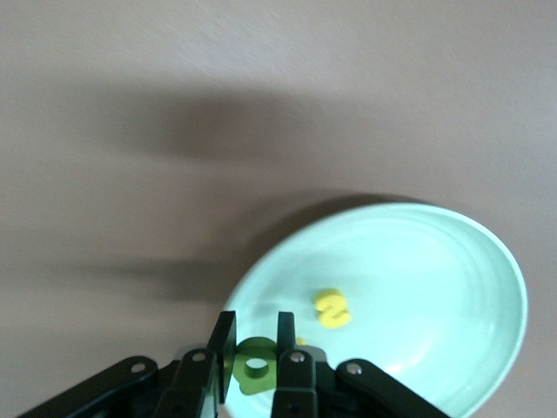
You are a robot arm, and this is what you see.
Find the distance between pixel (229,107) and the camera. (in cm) 17.6 cm
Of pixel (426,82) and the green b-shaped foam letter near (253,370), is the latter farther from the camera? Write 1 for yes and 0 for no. 0
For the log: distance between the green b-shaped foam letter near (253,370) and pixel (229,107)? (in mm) 129 mm
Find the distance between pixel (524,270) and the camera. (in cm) 23.3 cm
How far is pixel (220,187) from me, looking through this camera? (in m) 0.189 m
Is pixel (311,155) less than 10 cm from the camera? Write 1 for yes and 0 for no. 0
